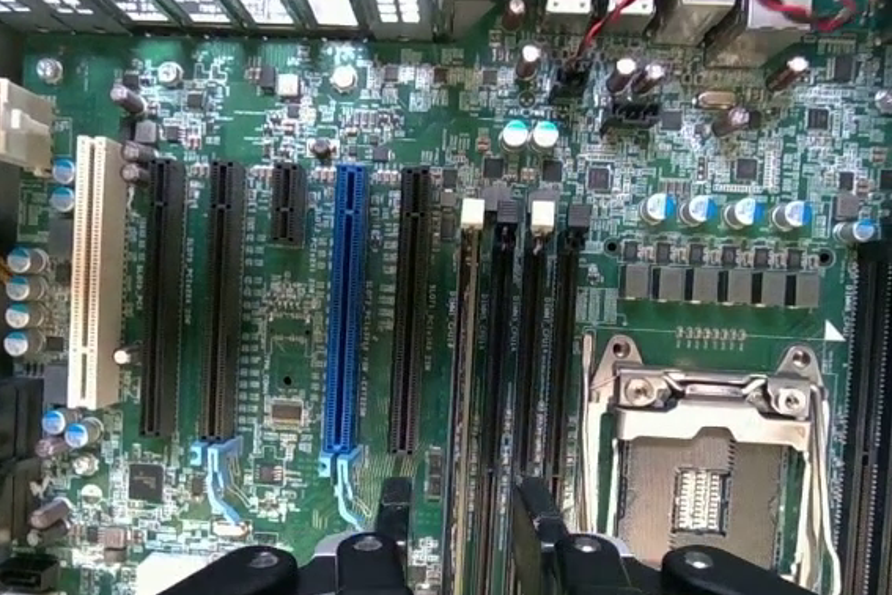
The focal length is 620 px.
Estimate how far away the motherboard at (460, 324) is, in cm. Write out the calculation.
Actual span ≈ 26.8 cm
Opposite edges: (15, 302), (849, 344)
Apparent span = √((849 − 15)² + (344 − 302)²) = 835 px
Distance from the camera = focal length × actual span / apparent span = 620 × 26.8 / 835 = 19.9 cm
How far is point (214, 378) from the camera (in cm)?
19.8
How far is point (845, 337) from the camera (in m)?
0.192
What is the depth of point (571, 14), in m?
0.181
